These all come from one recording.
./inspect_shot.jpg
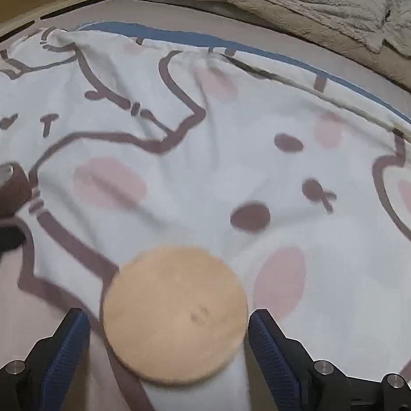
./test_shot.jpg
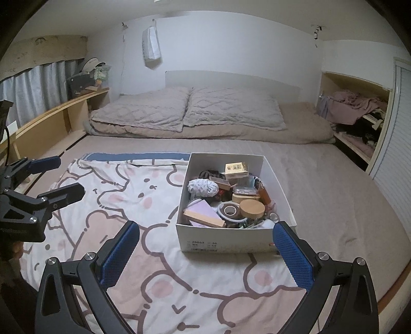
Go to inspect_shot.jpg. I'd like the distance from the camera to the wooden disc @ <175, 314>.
Approximately 11.8 cm.
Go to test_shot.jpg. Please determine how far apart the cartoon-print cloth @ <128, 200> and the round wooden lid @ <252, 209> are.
Around 39.4 cm.
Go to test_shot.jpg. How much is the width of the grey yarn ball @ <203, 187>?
That'd be about 4.6 cm.
